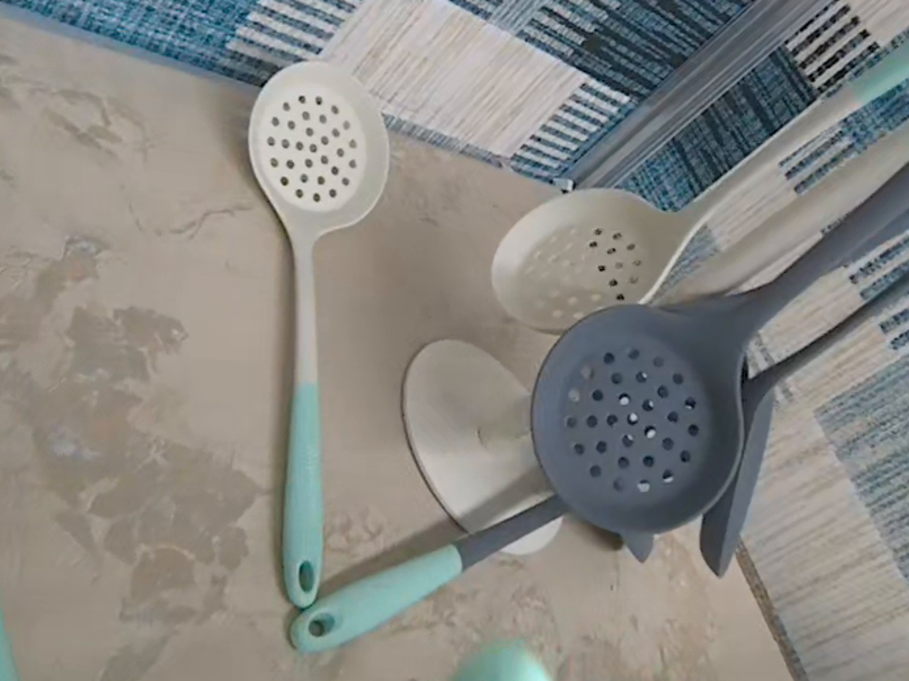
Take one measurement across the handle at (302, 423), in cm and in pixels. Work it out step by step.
Real size ≈ 19.3 cm
Edge pixels: (302, 246), (302, 606)
Size in pixels = 606 - 246 = 360 px
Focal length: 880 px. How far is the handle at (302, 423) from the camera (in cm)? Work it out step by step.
Distance from the camera = focal length · real size / size in pixels = 880 · 19.3 / 360 = 47.2 cm
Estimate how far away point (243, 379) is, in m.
0.45
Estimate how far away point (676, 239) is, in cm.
46.9
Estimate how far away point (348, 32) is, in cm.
65.1
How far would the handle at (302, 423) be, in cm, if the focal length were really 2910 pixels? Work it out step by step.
Distance from the camera = focal length · real size / size in pixels = 2910 · 19.3 / 360 = 156.0 cm
